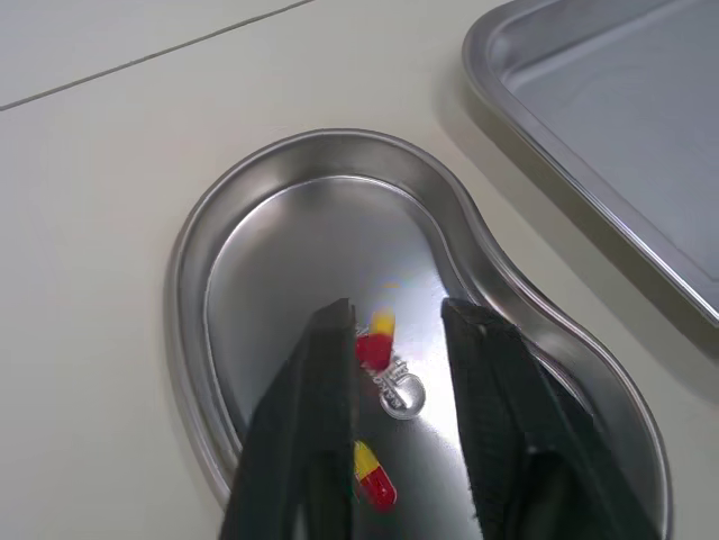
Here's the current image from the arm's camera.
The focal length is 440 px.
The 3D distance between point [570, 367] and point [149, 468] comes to 0.13 meters.
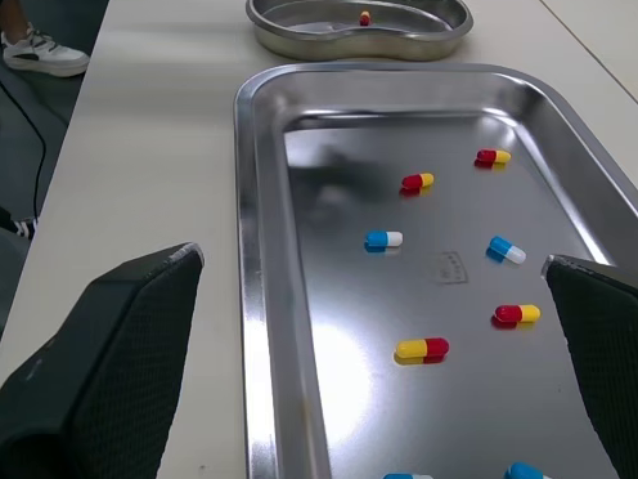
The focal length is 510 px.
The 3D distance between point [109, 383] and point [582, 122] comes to 0.31 meters.
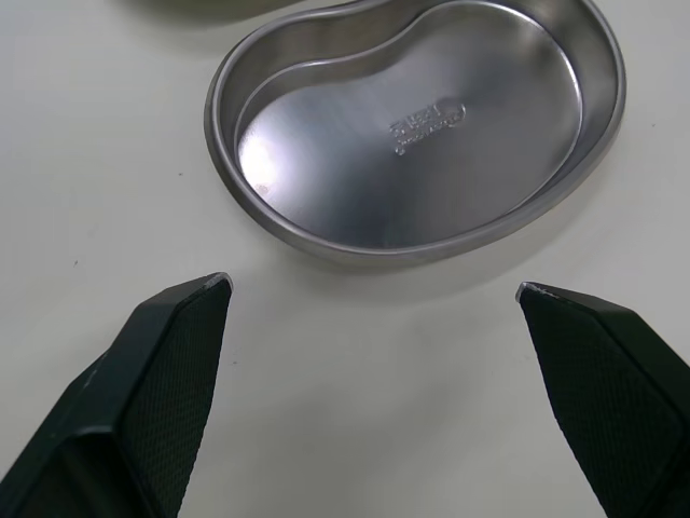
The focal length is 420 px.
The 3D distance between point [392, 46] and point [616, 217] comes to 0.12 meters.
